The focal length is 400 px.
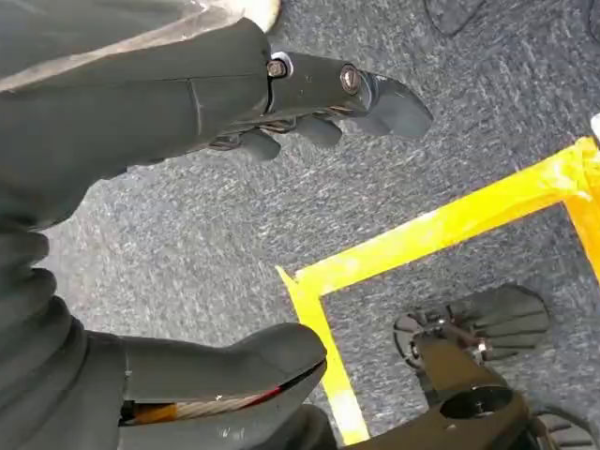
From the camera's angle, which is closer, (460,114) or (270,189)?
(460,114)

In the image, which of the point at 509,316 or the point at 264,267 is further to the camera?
the point at 264,267

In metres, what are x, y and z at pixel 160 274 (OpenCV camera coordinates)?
(-0.343, 0.122, 1.019)

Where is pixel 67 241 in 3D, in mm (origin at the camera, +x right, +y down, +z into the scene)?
(-699, 50, 1251)

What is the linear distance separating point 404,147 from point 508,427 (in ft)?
1.616

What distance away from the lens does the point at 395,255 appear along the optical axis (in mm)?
664

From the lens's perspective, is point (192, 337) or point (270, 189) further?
point (192, 337)

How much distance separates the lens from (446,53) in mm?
593

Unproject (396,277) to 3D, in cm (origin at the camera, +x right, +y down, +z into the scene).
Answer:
(16.2, 8.9, 66.5)

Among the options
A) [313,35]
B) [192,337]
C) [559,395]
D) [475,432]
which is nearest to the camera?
[475,432]

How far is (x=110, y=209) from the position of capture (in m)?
1.121

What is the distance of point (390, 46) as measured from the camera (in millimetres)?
641

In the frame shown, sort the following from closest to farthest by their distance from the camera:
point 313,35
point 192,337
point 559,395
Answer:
point 559,395 < point 313,35 < point 192,337

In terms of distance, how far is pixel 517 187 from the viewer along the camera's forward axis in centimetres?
55.2

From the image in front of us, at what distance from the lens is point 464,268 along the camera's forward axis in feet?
1.971

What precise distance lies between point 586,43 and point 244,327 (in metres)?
0.771

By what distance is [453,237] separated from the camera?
608 mm

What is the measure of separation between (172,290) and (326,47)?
66.1 centimetres

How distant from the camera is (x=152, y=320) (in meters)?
1.050

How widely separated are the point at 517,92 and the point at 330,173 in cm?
32.2

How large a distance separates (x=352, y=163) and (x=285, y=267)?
24.6 centimetres

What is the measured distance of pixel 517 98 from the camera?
54.5 cm

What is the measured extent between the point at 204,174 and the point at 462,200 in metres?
0.557
